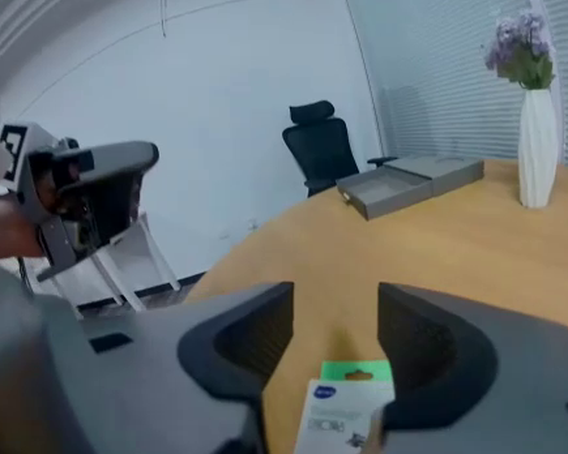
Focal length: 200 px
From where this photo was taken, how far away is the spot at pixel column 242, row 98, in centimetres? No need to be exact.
approx. 119 centimetres
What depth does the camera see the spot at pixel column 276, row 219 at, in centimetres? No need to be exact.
approx. 54 centimetres
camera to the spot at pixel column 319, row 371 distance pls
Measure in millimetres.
approx. 172 millimetres
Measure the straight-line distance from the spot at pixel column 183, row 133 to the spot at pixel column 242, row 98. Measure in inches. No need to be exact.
approx. 19 inches
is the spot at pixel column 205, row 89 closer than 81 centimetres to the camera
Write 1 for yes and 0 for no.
0
